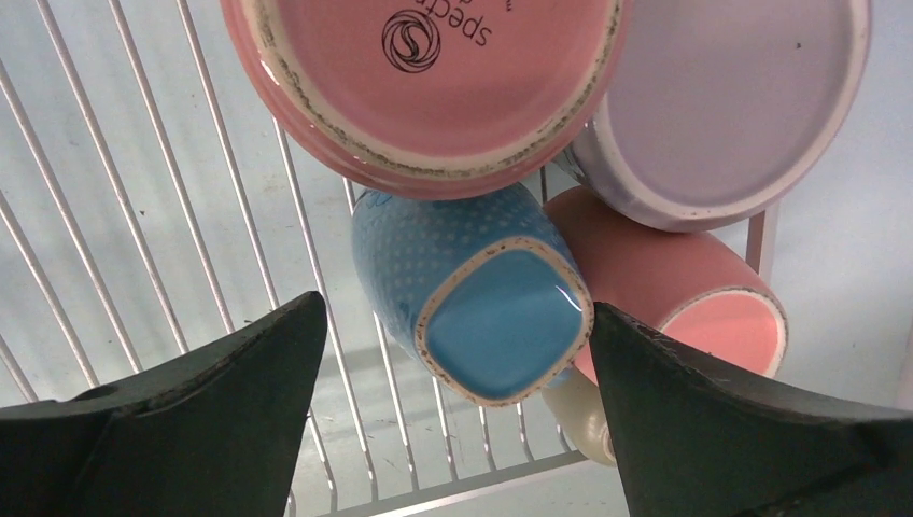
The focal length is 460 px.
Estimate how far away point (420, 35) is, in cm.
9.2
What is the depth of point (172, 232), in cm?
24.7
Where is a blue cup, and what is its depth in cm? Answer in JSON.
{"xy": [471, 279], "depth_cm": 12.7}
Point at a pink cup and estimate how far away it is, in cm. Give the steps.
Location: (432, 94)
Endpoints: (263, 99), (600, 99)
Apparent size = 600 - 263 = 337 px
Physical size ~ 7.2 cm
Depth = focal length * physical size / apparent size = 460 * 7.2 / 337 = 9.8 cm
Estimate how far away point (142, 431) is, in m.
0.069
